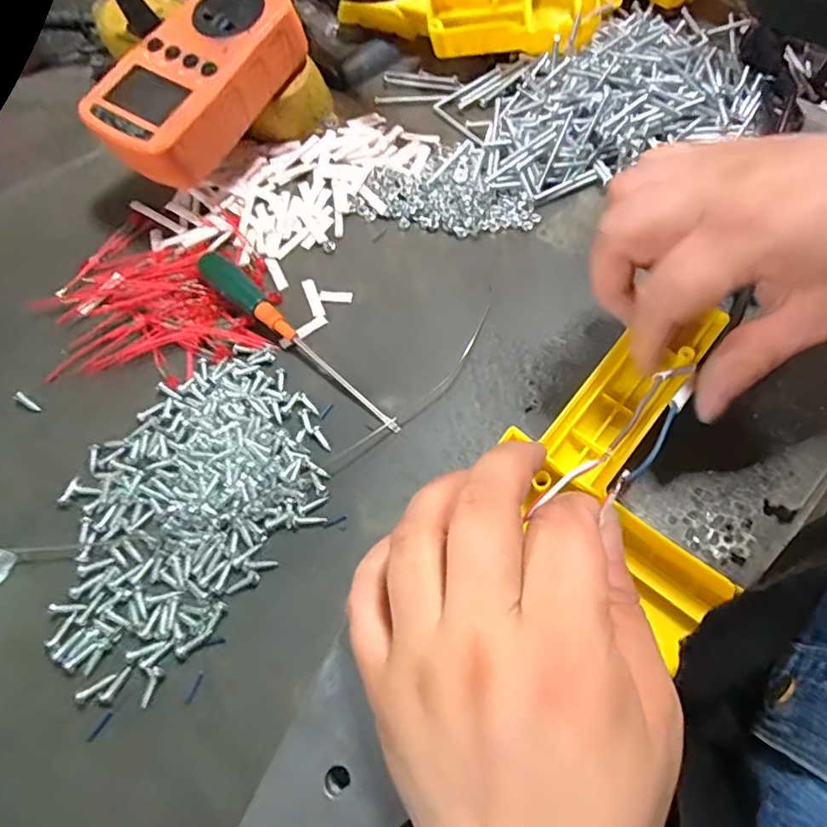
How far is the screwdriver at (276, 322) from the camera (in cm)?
27.9
